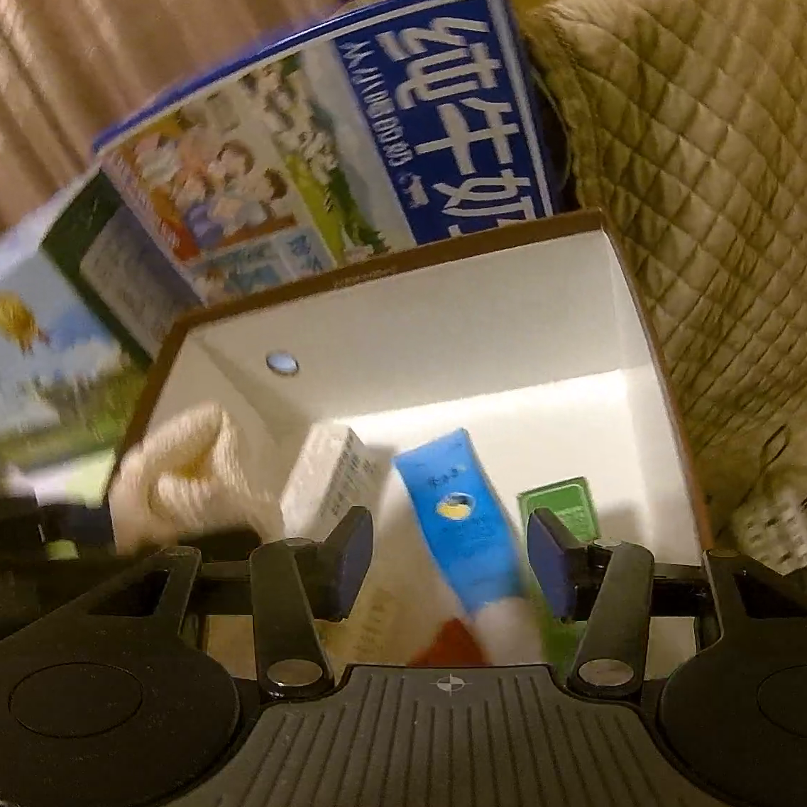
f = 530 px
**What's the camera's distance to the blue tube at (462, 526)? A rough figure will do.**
It's about 27 cm away.

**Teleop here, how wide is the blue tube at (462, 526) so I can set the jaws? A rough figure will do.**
Approximately 4 cm.

